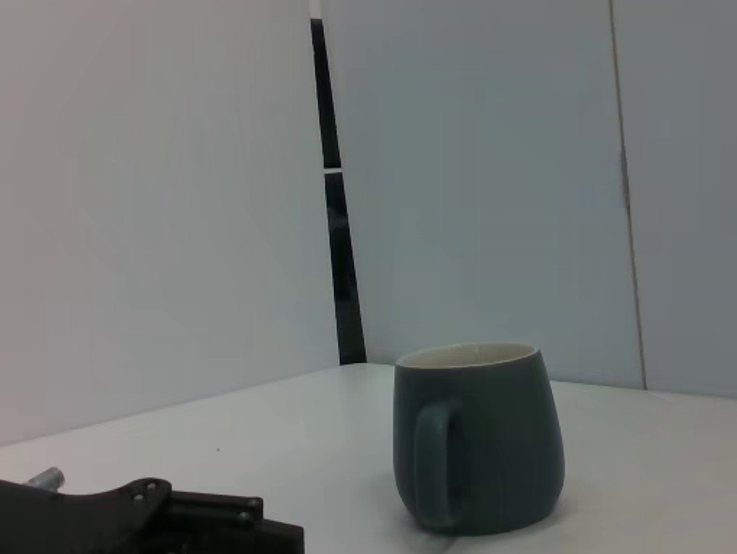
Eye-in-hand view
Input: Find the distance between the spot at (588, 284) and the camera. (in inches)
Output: Maybe 30.1 in.
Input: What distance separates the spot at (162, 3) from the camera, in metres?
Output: Its depth is about 0.897 m.
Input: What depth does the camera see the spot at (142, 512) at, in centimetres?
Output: Close to 33.5 cm.
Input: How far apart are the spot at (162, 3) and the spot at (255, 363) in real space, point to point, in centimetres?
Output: About 38.6 cm, straight-line.
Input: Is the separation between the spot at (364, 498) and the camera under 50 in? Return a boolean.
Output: True
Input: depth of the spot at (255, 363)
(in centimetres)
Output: The spot at (255, 363) sits about 96.8 cm away.
